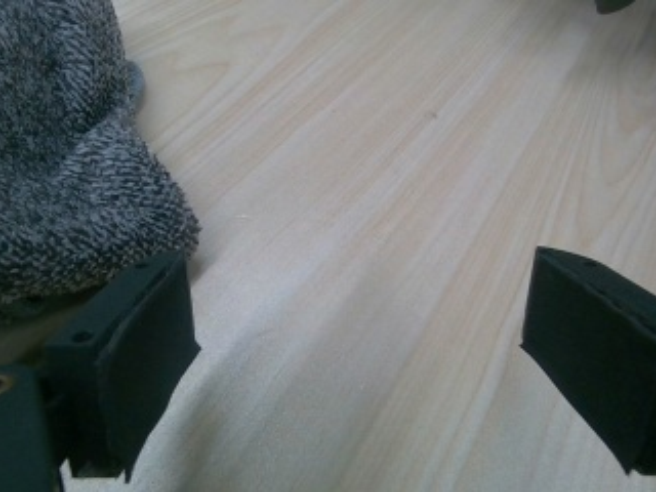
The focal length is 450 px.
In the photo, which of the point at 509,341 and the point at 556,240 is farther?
the point at 556,240

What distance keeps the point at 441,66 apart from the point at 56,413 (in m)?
0.219

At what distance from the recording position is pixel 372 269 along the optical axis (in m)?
0.153

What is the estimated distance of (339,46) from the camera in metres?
0.218

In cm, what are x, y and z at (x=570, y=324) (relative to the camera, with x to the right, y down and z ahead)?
(4.5, 1.5, 8.4)

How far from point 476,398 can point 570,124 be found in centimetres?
15.0

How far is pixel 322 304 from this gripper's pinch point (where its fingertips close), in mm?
33

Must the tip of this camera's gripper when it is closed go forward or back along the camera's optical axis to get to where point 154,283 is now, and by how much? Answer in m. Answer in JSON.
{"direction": "back", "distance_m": 0.033}

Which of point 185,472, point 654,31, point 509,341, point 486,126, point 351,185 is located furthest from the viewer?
point 654,31

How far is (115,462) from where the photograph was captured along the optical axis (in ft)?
0.214

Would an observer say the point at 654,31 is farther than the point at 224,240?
Yes

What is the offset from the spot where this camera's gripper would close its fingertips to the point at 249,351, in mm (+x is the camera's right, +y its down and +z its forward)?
(-30, 24, 17)

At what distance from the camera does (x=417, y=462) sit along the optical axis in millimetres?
123

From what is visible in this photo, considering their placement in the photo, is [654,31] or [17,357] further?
[654,31]

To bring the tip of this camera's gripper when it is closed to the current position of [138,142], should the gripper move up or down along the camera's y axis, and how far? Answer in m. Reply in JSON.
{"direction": "up", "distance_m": 0.038}

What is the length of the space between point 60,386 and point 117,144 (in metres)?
0.082

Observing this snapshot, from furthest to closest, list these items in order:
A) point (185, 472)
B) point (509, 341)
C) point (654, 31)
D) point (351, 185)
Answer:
point (654, 31), point (351, 185), point (509, 341), point (185, 472)

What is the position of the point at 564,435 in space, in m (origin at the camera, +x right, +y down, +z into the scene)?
(0.070, 0.057, 0.134)

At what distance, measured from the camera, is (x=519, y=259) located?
166 millimetres

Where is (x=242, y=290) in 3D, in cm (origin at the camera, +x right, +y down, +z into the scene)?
(-2.7, 1.4, 14.1)

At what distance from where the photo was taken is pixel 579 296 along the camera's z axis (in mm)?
82

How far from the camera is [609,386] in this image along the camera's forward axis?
2.94 inches

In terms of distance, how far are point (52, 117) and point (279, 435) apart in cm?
11.5

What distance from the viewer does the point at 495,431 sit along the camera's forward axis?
13.1 cm

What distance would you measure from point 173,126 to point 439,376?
0.134 metres

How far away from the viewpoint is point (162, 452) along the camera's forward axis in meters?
0.113

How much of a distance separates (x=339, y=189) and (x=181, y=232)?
0.066 metres
